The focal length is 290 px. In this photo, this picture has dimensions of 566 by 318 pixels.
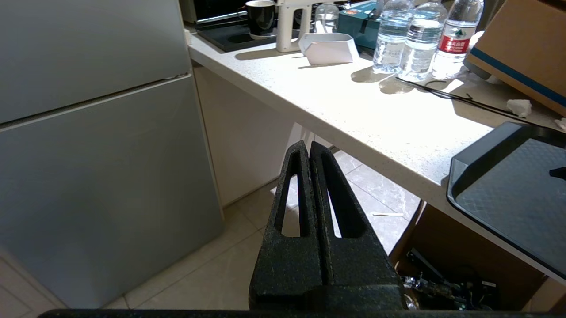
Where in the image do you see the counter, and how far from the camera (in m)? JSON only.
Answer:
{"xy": [353, 110], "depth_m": 0.562}

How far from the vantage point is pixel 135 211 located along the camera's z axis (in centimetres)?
95.6

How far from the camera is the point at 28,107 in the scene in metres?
0.636

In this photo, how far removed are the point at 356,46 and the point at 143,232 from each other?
95.3cm

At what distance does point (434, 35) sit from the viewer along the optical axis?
0.603 meters

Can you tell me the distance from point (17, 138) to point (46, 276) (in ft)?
1.561

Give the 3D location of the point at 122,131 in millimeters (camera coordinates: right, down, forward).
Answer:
(-446, -78, 797)

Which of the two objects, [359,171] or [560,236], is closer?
[560,236]

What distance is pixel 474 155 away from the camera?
408 millimetres

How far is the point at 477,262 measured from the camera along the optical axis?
1.104 metres

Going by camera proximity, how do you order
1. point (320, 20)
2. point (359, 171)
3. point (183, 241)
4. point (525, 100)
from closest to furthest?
1. point (525, 100)
2. point (320, 20)
3. point (183, 241)
4. point (359, 171)

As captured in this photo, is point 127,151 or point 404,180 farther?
point 127,151

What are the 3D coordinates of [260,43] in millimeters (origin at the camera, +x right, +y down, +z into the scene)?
(-67, -364, 885)

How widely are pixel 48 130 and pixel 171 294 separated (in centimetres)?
77.8

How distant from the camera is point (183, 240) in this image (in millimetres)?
1193

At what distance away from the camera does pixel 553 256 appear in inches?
12.28

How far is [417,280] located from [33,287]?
4.470 ft

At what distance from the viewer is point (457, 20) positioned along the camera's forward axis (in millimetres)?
601

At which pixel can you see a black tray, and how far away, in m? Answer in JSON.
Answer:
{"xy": [508, 194], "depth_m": 0.384}
